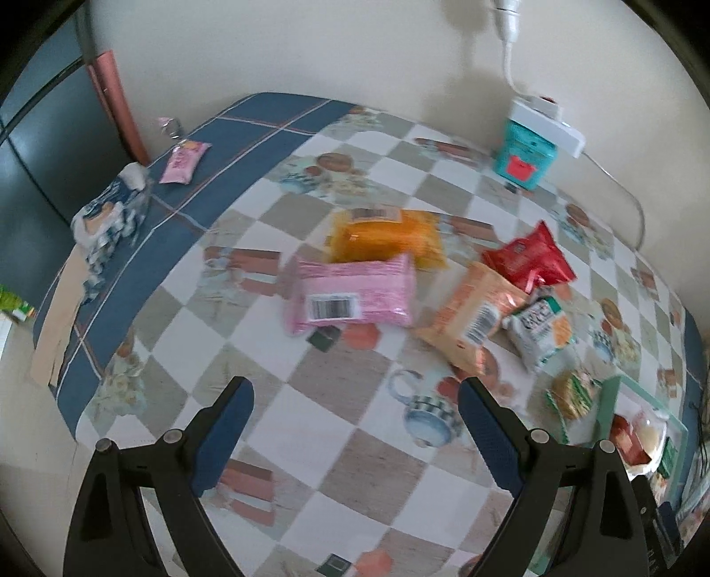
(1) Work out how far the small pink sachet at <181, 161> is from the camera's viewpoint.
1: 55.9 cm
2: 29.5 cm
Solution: 2: 29.5 cm
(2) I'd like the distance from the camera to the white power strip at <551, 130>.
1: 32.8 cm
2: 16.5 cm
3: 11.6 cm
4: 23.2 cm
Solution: 4: 23.2 cm
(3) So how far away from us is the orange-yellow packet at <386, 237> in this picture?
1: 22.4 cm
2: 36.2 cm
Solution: 1: 22.4 cm
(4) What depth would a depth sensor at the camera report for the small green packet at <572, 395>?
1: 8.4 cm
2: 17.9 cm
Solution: 2: 17.9 cm
